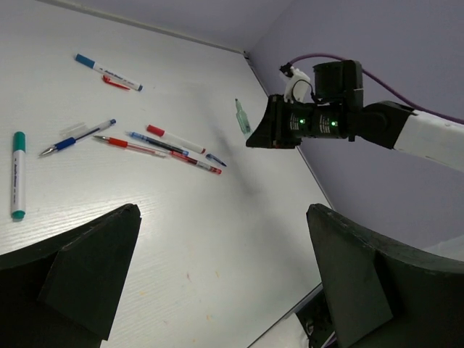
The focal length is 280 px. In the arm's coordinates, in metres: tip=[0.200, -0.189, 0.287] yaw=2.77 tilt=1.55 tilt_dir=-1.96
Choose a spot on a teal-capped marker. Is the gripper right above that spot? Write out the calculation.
Teal-capped marker: pixel (18, 190)
Spot straight below the gripper: (88, 312)
Offset right in the image: about -0.120 m
Offset up in the image: about 0.122 m
Image right, in the arm's axes = (cos(yaw), sin(yaw)) = (cos(2.77), sin(2.77)) = (-0.932, 0.363)
Image up, in the arm's axes = (-sin(yaw), cos(yaw)) = (-0.363, -0.932)
Move = offset right * image right + offset up * image up = -0.120 * (-0.932, 0.363) + 0.122 * (-0.363, -0.932) = (0.068, -0.157) m
Target = tip + move = (0.200, -0.189) + (0.068, -0.157) = (0.268, -0.346) m
Distance to move = sqrt(0.068^2 + (-0.157)^2) = 0.171 m
Lined up (within 0.02 m)? 0.171 >= 0.02, so no
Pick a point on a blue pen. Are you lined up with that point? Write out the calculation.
Blue pen: pixel (67, 143)
Spot straight below the gripper: (88, 312)
Offset right in the image: about -0.095 m
Offset up in the image: about 0.212 m
Image right, in the arm's axes = (cos(yaw), sin(yaw)) = (cos(2.77), sin(2.77)) = (-0.932, 0.363)
Image up, in the arm's axes = (-sin(yaw), cos(yaw)) = (-0.363, -0.932)
Move = offset right * image right + offset up * image up = -0.095 * (-0.932, 0.363) + 0.212 * (-0.363, -0.932) = (0.012, -0.232) m
Target = tip + move = (0.200, -0.189) + (0.012, -0.232) = (0.212, -0.421) m
Distance to move = sqrt(0.012^2 + (-0.232)^2) = 0.232 m
Lined up (within 0.02 m)? 0.232 >= 0.02, so no
